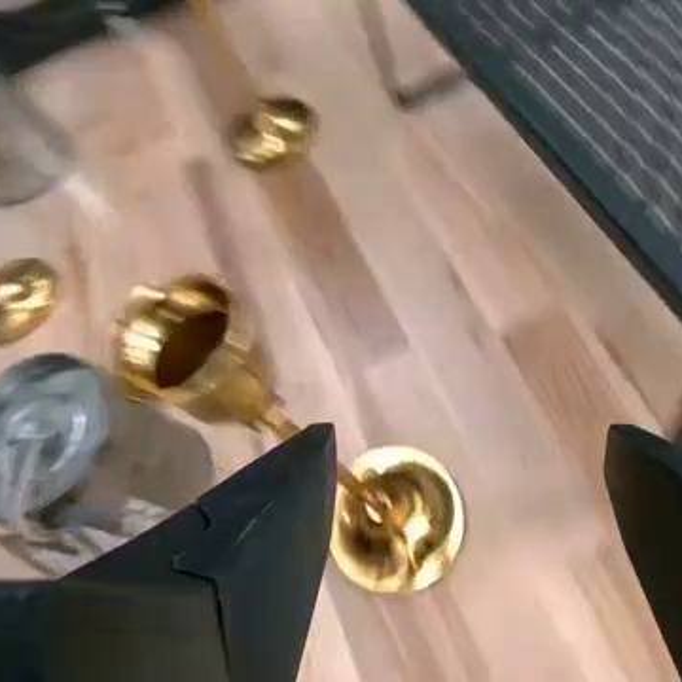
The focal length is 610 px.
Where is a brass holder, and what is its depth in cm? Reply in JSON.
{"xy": [271, 133], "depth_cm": 43.7}
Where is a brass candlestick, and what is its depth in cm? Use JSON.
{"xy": [16, 290], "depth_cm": 41.0}
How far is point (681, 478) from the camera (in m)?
0.082
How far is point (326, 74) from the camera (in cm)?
46.6
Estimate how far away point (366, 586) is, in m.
0.283
